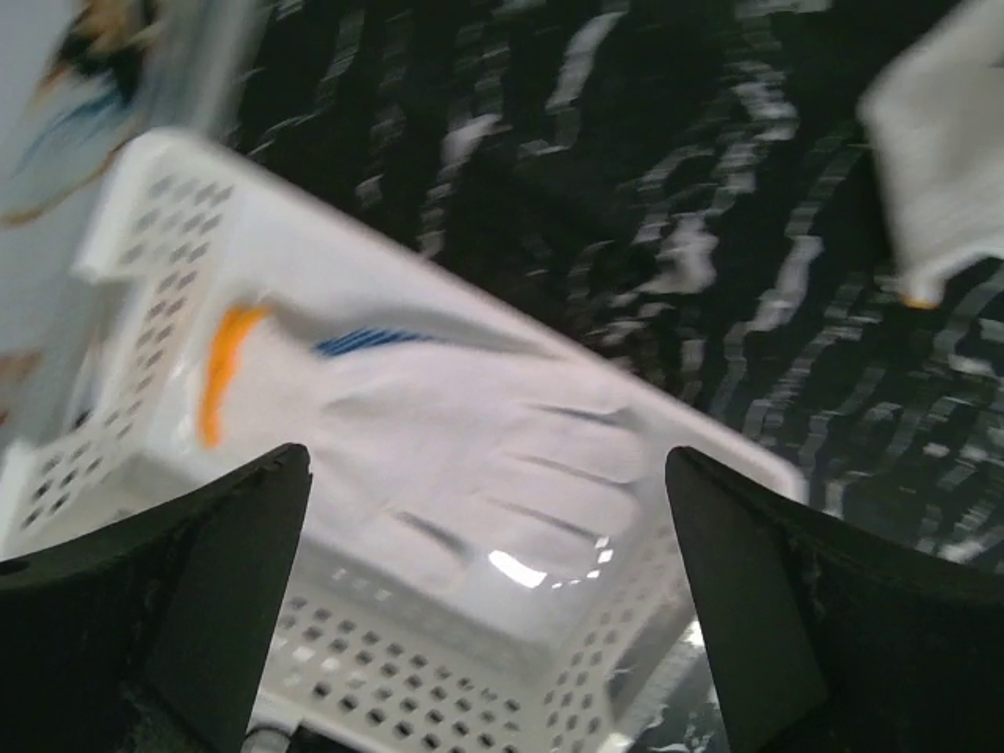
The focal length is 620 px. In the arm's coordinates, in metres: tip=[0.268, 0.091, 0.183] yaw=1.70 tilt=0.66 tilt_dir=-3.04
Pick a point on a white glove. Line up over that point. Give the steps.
White glove: at (471, 438)
Spot straight below the gripper: (484, 347)
Error right in the picture: about -0.007 m
Error up in the picture: about -0.049 m
Picture right, in the arm's axes = (cos(yaw), sin(yaw)) = (cos(1.70), sin(1.70)) = (-0.129, 0.992)
Picture up, in the arm's axes = (-sin(yaw), cos(yaw)) = (-0.992, -0.129)
Move = error right * picture right + error up * picture up = -0.007 * (-0.129, 0.992) + (-0.049) * (-0.992, -0.129) = (0.050, -0.001) m
Target = tip + move = (0.268, 0.091) + (0.050, -0.001) = (0.318, 0.090) m
Length of the move = sqrt(0.050^2 + (-0.001)^2) = 0.050 m
Lined up already (within 0.02 m)? 0.050 >= 0.02, so no
